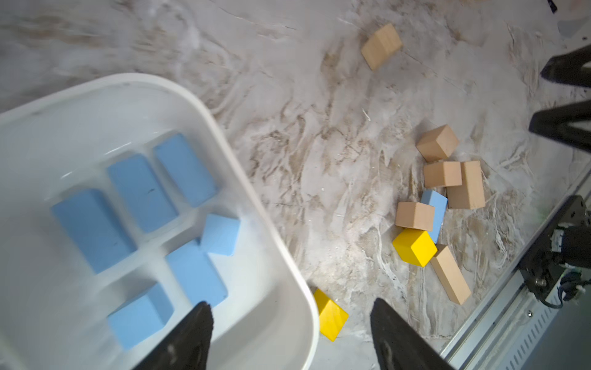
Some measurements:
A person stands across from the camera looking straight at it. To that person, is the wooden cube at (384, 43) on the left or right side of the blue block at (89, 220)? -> Left
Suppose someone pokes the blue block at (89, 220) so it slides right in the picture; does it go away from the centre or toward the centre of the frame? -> Toward the centre
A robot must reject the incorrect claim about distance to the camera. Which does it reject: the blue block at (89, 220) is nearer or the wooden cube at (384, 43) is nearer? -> The wooden cube is nearer
